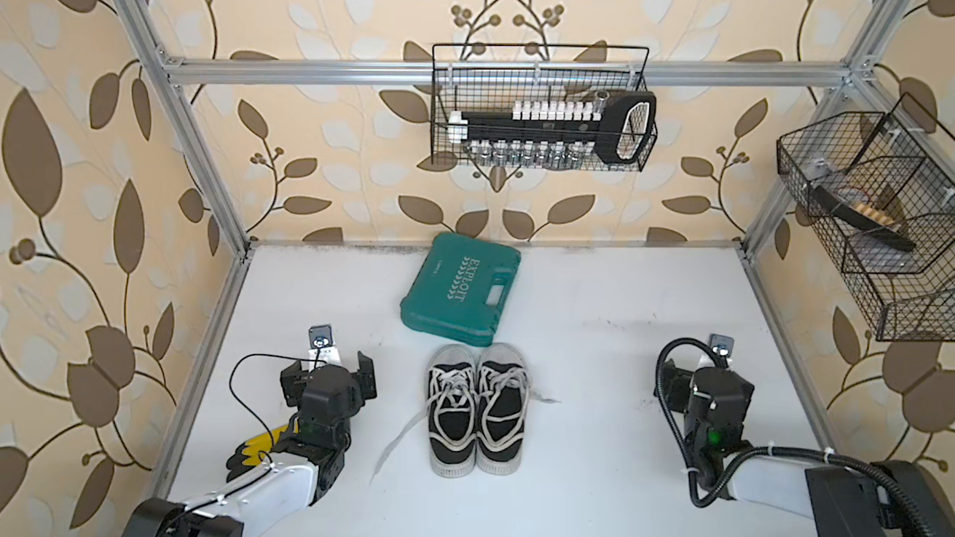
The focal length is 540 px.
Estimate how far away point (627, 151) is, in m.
0.862
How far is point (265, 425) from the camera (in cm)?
72.0
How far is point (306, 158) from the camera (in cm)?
108.9
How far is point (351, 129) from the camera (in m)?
1.038
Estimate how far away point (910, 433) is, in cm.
83.4
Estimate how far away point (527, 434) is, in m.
0.933
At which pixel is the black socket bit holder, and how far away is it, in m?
(616, 128), 0.856 m
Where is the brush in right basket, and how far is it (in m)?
(853, 206), 0.761 m
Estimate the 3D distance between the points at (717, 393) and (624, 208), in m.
0.586
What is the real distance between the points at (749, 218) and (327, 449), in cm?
103.8
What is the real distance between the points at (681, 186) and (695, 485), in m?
0.674
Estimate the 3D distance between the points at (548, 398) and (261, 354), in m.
0.506
